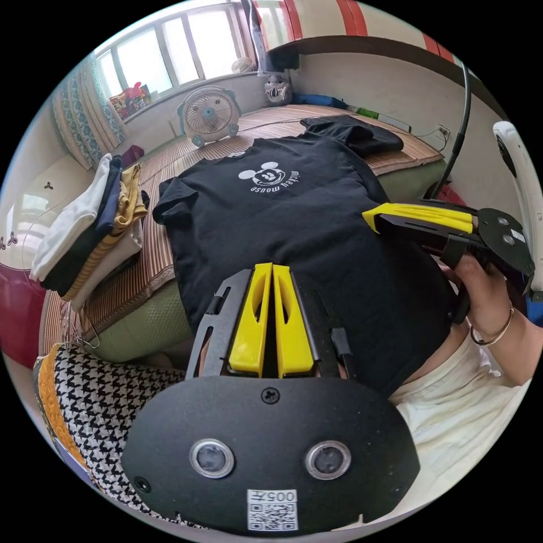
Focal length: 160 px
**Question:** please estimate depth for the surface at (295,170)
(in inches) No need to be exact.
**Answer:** Approximately 16 in

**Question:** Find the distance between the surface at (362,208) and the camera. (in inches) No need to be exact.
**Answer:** Approximately 8 in

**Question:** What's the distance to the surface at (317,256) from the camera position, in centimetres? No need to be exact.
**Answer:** Approximately 20 cm

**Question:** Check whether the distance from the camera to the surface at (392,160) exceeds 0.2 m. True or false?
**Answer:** True

